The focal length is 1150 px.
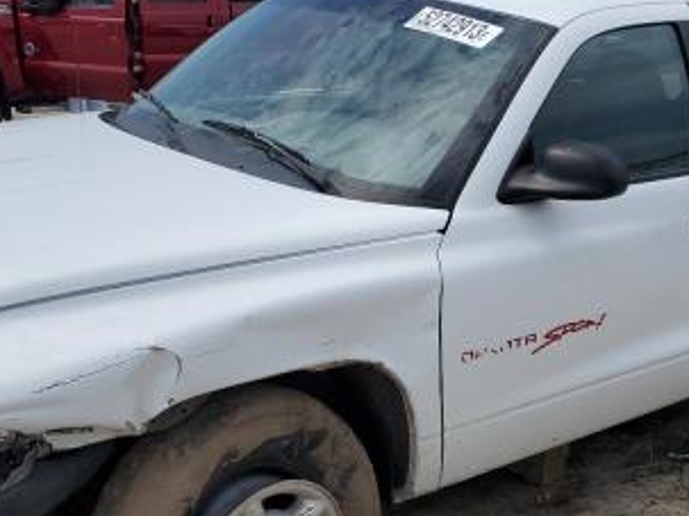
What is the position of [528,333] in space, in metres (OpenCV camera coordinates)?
(0.53, 0.22, 3.30)

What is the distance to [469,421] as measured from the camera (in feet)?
10.6

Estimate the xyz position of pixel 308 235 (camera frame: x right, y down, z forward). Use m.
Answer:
(-0.09, -0.06, 2.91)

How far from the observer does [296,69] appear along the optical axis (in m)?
3.75

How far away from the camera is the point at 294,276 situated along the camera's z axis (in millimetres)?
2835

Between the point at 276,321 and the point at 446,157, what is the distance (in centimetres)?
78

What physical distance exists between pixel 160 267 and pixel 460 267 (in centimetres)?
84

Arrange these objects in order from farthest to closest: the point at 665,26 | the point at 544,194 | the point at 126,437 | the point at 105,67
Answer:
1. the point at 105,67
2. the point at 665,26
3. the point at 544,194
4. the point at 126,437

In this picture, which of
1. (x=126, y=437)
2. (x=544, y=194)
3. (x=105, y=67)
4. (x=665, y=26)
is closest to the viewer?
(x=126, y=437)

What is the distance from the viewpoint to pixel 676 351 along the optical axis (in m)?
3.81

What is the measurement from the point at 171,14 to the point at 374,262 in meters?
8.27

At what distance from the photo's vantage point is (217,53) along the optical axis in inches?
163

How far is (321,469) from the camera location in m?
2.97

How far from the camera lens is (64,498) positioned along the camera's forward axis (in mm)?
2565

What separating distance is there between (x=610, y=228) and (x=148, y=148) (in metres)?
1.44

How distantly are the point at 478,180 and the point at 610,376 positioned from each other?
87 centimetres

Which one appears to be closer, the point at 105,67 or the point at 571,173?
the point at 571,173

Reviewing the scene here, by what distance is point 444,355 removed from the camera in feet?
10.2

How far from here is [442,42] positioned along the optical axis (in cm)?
356

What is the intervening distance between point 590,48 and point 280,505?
170cm

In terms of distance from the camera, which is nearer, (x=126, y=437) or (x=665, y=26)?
(x=126, y=437)

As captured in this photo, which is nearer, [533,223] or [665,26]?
[533,223]

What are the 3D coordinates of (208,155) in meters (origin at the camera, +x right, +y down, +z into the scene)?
(-0.41, -0.30, 3.45)
